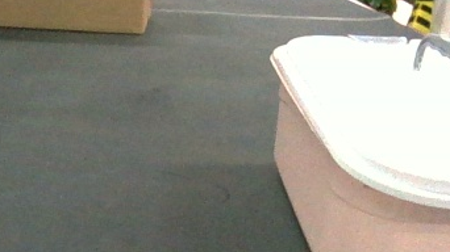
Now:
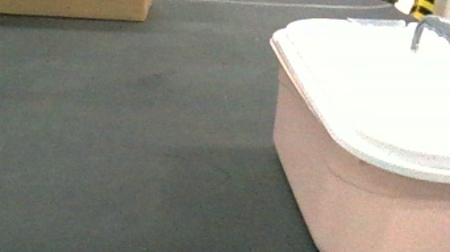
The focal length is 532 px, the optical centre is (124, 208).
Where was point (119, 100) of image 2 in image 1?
[117, 115]
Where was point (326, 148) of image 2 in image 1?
[329, 170]
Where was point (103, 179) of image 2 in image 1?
[101, 198]
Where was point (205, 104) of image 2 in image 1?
[205, 119]
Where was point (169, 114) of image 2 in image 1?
[168, 130]
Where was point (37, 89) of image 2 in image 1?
[35, 105]
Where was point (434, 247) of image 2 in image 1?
out of view
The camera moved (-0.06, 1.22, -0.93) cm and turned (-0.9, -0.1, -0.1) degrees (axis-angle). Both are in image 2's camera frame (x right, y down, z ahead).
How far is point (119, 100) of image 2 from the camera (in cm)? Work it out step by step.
In image 1: (117, 115)
Lens distortion: small
Corrected for the turn = (117, 115) rotated by (0.9, 0.1, 0.1) degrees = (118, 106)
Parallax in y = 106 − 100 = 6 px, too small to triangulate
Depth by eye ≈ 84.0 cm
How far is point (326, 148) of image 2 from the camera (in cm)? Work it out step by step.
In image 1: (329, 170)
Lens distortion: small
Corrected for the turn = (329, 170) rotated by (0.9, 0.1, 0.1) degrees = (330, 162)
Parallax in y = 162 − 148 = 14 px
Pixels from centre = 162 − 208 = -46 px
Depth = (focal length × move down − pixels from centre × move ahead) ÷ parallax = (532 × 1.22 − (-46) × (-0.93)) ÷ 14 = (649.04 − 42.78) ÷ 14 = 606.26 ÷ 14 = 43.3 cm
